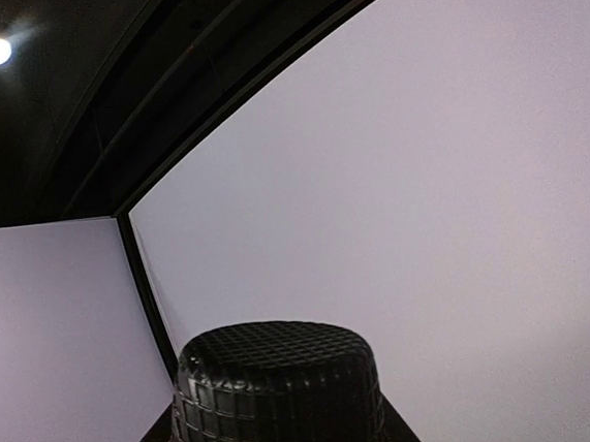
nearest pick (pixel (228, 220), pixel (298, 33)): pixel (228, 220)
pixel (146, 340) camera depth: 86.5 cm
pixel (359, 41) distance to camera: 52.7 cm
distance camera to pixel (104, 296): 82.4 cm
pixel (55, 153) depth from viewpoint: 262.8 cm
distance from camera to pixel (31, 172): 275.1 cm
